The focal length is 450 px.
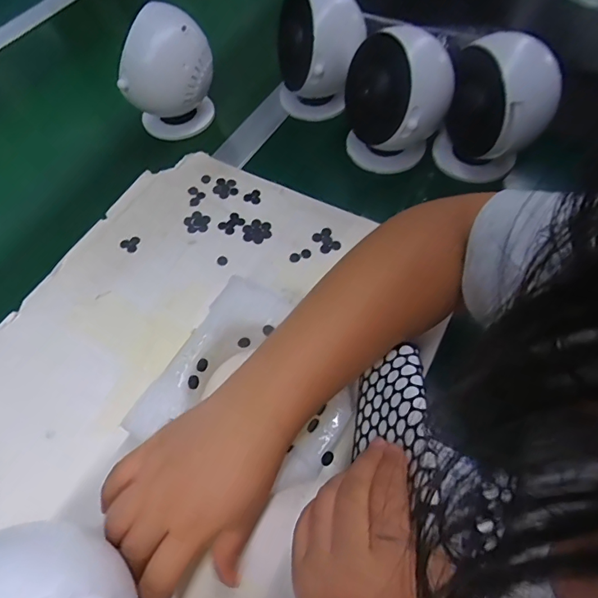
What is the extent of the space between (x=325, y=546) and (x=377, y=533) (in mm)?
28

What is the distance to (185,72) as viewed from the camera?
463mm

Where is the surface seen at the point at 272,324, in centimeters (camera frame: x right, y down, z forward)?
(-2.1, 2.0, 35.6)

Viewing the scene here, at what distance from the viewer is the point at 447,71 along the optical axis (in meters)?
0.418

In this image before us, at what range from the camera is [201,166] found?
49.2cm

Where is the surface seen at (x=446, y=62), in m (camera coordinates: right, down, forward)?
(0.137, -0.220, 0.417)

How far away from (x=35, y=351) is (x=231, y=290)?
180 mm

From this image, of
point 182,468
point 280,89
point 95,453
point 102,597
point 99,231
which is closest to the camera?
point 102,597

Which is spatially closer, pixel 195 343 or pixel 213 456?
pixel 213 456

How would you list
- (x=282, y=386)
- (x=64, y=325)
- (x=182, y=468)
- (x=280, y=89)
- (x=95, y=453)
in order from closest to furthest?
(x=182, y=468) < (x=282, y=386) < (x=95, y=453) < (x=64, y=325) < (x=280, y=89)

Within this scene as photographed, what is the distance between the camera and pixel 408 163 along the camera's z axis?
47.8 cm

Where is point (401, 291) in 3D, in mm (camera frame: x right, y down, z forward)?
(74, -5, 323)

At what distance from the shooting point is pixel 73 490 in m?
0.330

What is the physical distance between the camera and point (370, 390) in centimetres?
30.7

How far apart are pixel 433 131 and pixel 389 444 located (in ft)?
1.088

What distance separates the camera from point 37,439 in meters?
0.352

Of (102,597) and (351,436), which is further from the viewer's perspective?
(351,436)

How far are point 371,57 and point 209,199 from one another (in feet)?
0.698

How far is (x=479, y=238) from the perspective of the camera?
29.0 centimetres

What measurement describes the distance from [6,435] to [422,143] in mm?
467

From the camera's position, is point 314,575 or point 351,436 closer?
point 314,575

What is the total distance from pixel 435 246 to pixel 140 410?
241mm

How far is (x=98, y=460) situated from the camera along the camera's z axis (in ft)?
1.116
